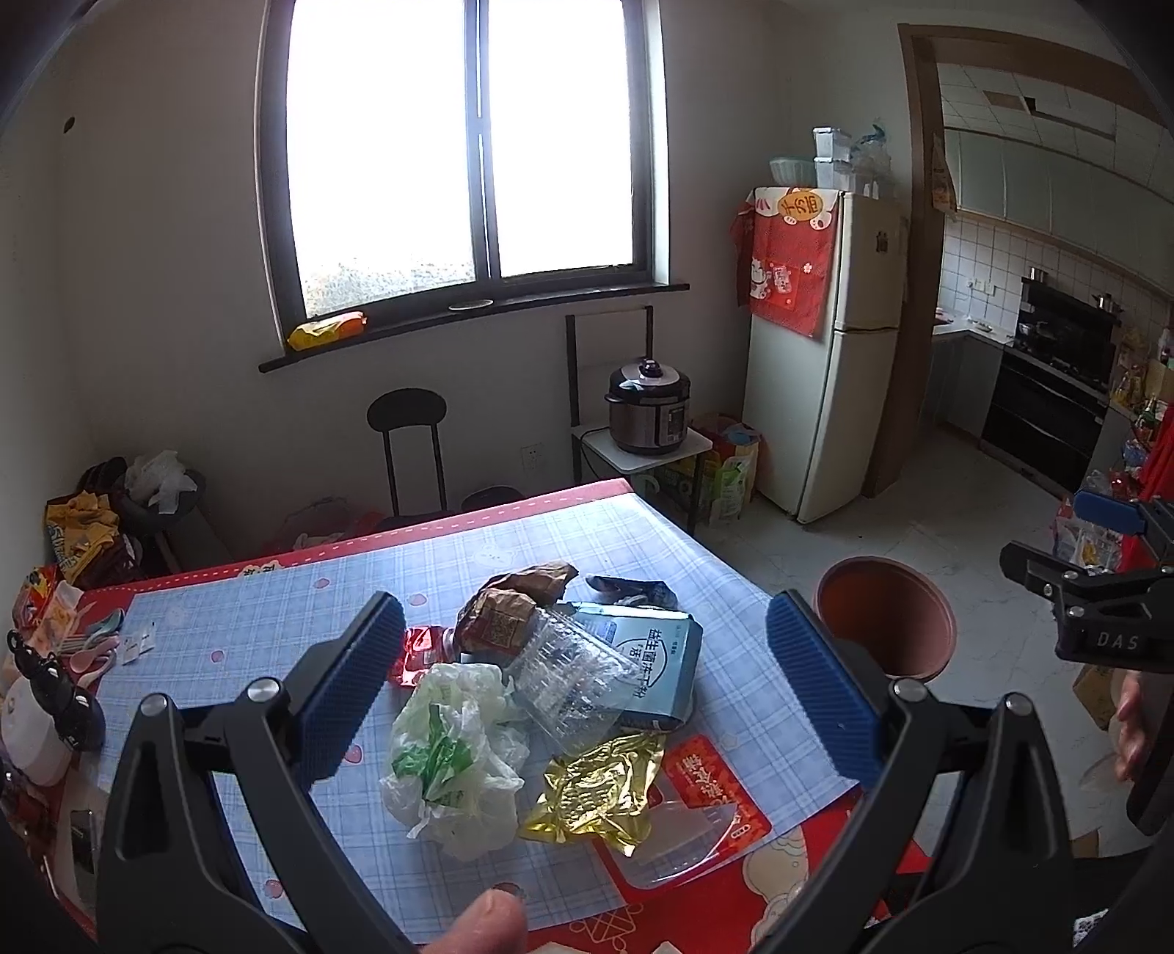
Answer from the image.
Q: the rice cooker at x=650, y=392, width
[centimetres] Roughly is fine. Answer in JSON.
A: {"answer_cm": 26}
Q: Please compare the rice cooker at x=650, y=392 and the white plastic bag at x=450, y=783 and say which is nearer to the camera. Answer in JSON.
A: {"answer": "white plastic bag"}
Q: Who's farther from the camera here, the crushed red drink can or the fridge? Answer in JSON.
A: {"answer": "fridge"}
